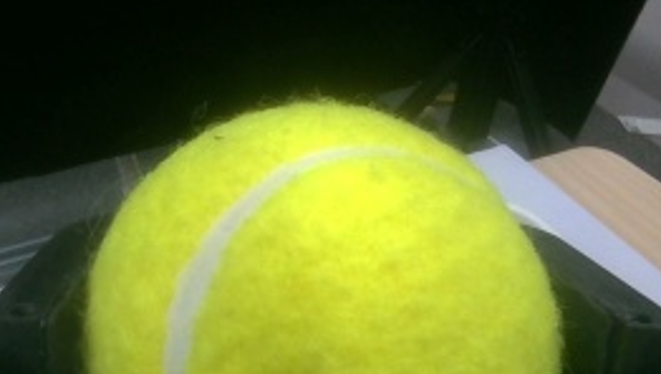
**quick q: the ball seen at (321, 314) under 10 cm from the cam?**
Yes

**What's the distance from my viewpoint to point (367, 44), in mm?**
1170 mm

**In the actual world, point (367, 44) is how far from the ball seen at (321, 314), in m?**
1.154 m

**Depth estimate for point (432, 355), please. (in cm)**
6.3 cm

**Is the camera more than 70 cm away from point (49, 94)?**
Yes

